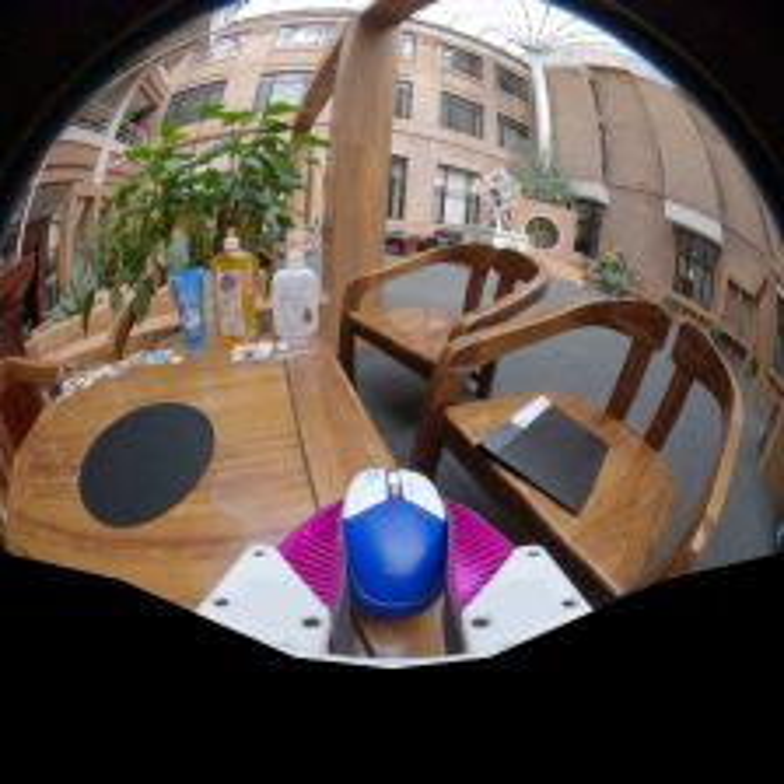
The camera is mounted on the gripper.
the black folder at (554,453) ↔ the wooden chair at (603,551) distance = 9.5 inches
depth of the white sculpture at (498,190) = 191.8 inches
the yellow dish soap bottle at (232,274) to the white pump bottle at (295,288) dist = 4.7 inches
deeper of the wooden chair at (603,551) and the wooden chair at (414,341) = the wooden chair at (414,341)
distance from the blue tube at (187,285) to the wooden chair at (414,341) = 28.9 inches
